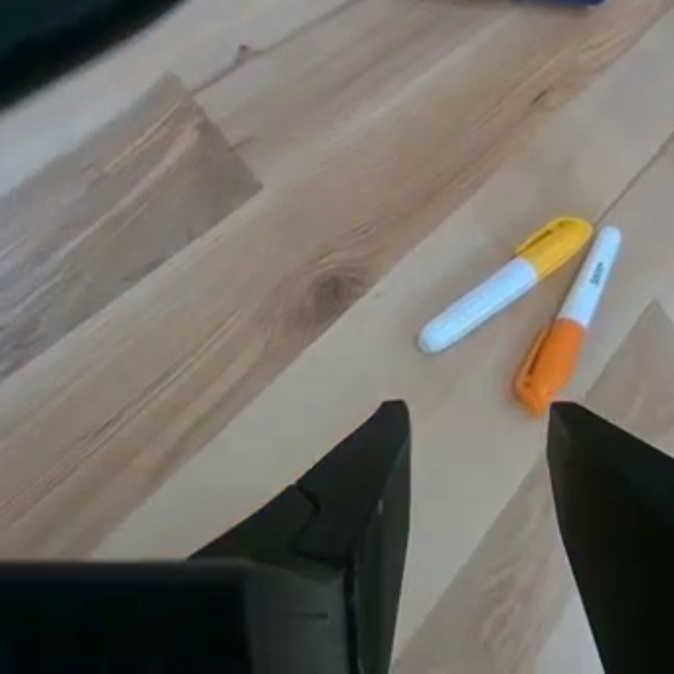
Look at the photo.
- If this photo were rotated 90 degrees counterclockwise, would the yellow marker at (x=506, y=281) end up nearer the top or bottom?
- Top
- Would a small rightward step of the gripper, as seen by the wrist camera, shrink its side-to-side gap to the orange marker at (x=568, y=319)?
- Yes
